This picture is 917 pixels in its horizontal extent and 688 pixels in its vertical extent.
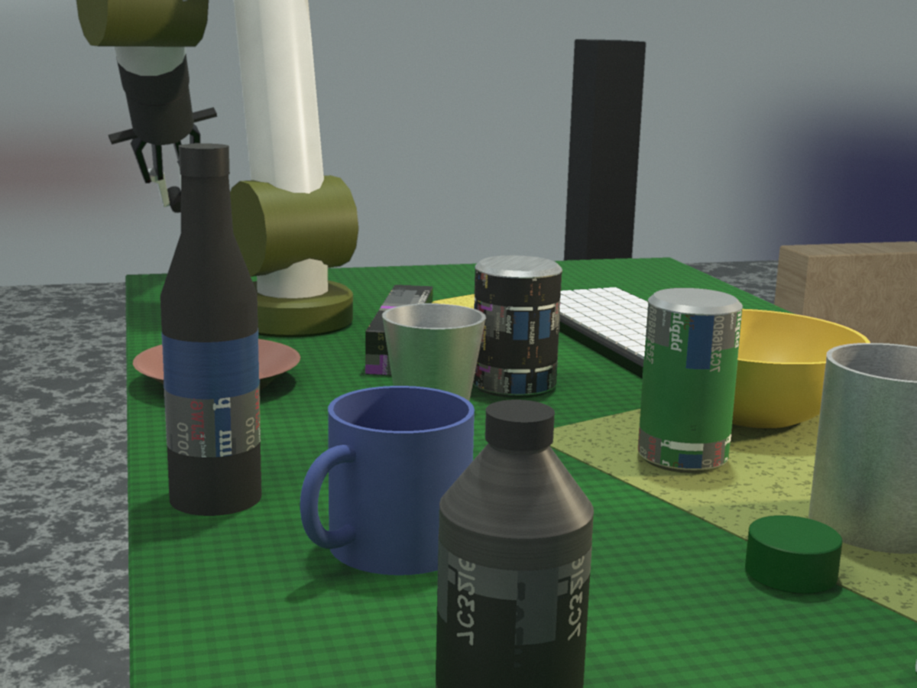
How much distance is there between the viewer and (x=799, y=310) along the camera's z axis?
2.97 m

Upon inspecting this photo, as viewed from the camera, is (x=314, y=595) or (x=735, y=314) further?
(x=735, y=314)

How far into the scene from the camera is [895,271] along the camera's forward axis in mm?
2998

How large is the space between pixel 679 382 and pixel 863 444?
5.72 inches

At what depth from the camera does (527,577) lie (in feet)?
1.62

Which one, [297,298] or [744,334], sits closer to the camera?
[744,334]

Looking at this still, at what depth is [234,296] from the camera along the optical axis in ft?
2.36

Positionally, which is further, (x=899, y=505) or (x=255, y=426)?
(x=255, y=426)

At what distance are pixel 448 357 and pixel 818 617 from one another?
0.37m

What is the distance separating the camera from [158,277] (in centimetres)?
141.4

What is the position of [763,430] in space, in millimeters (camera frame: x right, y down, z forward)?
(242, 68, 930)

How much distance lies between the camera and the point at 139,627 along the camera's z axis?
2.009 feet

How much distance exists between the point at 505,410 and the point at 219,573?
24.9 cm

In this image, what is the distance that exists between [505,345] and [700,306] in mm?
219

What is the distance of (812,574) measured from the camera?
2.166ft

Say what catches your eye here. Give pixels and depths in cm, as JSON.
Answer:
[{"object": "cup", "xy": [434, 347], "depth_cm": 91.2}, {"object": "cap", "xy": [174, 199], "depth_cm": 142.2}]

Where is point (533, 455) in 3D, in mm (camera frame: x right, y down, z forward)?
(32, 48, 503)

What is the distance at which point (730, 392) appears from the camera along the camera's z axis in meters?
0.83
